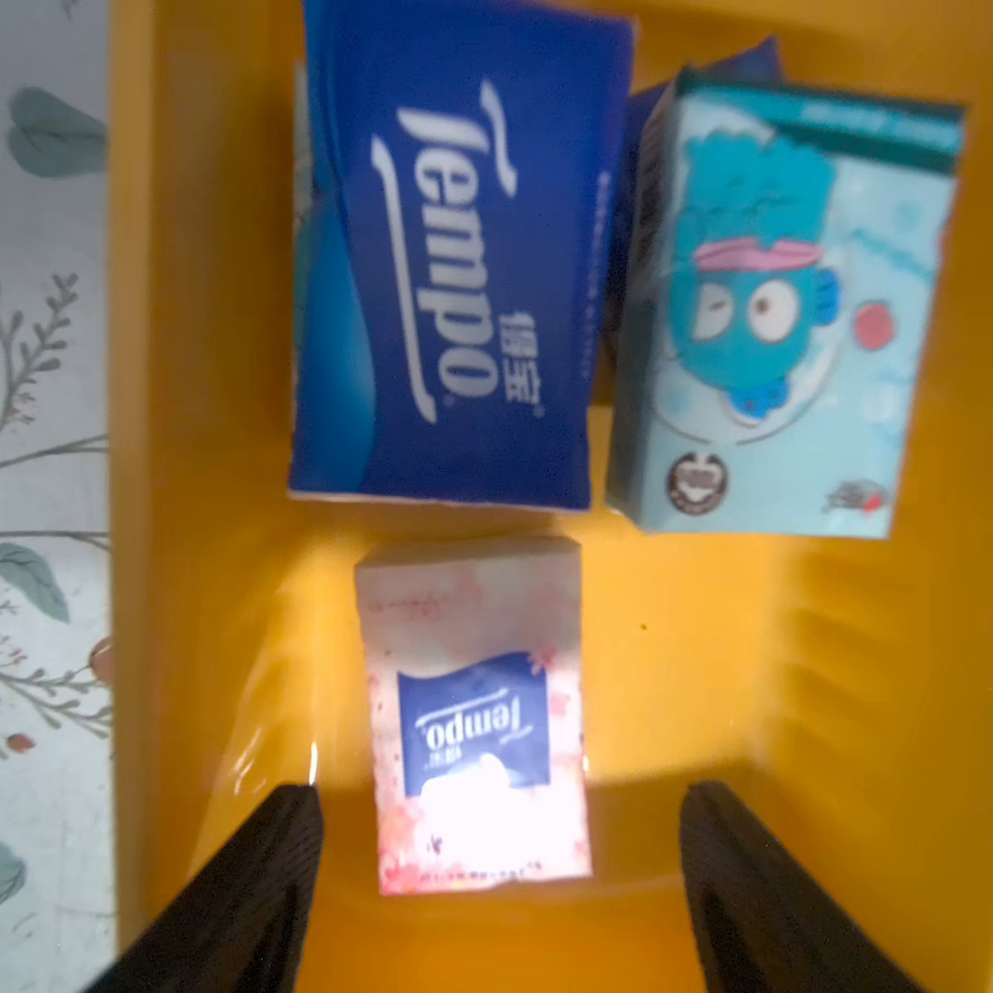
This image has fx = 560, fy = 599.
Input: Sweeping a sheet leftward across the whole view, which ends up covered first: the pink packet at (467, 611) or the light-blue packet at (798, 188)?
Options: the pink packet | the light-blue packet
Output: the light-blue packet
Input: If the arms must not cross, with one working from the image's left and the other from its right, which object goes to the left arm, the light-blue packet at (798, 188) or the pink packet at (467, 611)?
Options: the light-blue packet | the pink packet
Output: the pink packet
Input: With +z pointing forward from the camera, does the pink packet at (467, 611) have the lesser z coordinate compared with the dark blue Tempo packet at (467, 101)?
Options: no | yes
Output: no
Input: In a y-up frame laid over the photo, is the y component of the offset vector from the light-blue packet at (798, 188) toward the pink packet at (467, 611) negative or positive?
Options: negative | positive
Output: negative
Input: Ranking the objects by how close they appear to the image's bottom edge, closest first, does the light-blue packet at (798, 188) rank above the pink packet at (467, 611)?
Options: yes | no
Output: no
